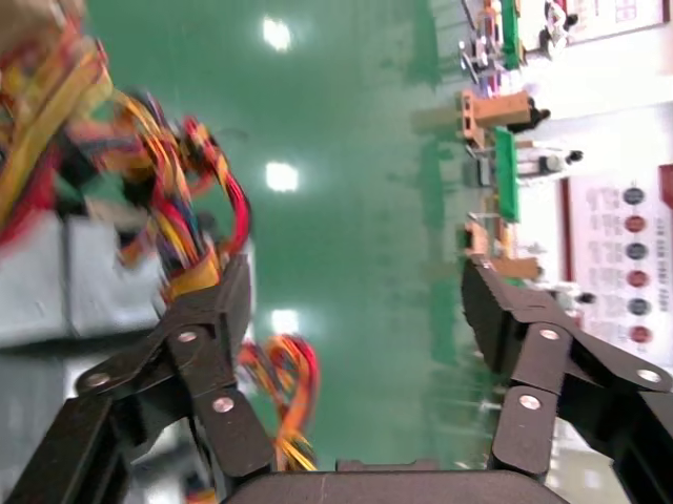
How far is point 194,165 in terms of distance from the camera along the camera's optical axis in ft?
1.177

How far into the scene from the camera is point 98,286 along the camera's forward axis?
0.258 metres

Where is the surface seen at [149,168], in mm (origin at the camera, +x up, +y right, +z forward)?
(57, -127, 308)

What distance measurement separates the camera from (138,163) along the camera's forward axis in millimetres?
303

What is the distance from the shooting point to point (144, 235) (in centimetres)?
27.9

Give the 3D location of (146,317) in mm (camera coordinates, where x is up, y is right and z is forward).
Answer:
(-42, -121, 288)

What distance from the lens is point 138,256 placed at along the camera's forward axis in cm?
27.4

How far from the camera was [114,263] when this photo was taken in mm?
267

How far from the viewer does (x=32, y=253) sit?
0.230m

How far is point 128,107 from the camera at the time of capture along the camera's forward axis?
1.024ft

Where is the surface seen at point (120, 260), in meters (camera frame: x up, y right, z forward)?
(-0.005, -0.129, 0.270)

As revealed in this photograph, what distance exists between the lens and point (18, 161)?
19.4 cm
